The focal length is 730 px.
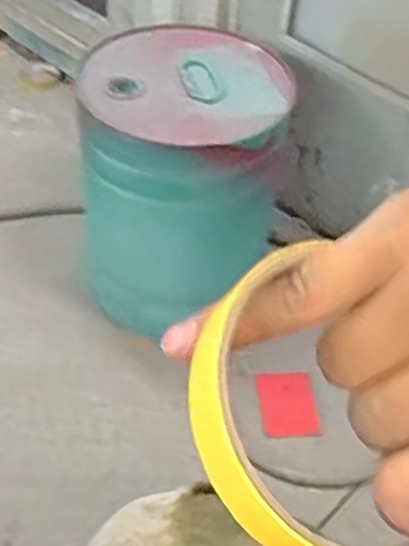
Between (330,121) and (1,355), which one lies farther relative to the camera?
(330,121)

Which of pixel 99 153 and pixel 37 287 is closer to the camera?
pixel 99 153

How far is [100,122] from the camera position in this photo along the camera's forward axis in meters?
0.816

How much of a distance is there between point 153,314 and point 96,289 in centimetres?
9.6

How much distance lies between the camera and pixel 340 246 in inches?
7.46

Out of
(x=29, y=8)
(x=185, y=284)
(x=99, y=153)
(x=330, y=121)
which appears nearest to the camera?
(x=99, y=153)

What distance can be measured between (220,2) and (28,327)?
549 mm

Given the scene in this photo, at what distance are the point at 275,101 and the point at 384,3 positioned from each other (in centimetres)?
15.6

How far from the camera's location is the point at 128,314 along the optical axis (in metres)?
0.998

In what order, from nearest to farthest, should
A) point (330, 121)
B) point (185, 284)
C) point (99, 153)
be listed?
point (99, 153) → point (185, 284) → point (330, 121)

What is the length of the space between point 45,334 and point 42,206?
0.918 ft

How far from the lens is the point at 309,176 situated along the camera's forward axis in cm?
115.6

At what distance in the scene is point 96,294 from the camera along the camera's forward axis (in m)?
1.022

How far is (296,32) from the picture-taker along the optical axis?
2.971 feet

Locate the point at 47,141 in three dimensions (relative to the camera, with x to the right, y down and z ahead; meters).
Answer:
(-0.283, -0.237, 1.322)

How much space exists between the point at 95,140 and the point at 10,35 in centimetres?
79.3

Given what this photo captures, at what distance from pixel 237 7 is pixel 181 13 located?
0.110 meters

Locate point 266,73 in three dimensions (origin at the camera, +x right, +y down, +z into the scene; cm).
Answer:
(7.5, -24.1, 89.4)

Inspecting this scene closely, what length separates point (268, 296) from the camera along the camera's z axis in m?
0.198

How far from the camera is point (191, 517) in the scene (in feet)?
1.111

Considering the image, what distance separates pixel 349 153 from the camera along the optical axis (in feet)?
3.622

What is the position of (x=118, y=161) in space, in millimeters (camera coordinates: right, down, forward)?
(-99, -128, 843)

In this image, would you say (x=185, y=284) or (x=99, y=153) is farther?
(x=185, y=284)
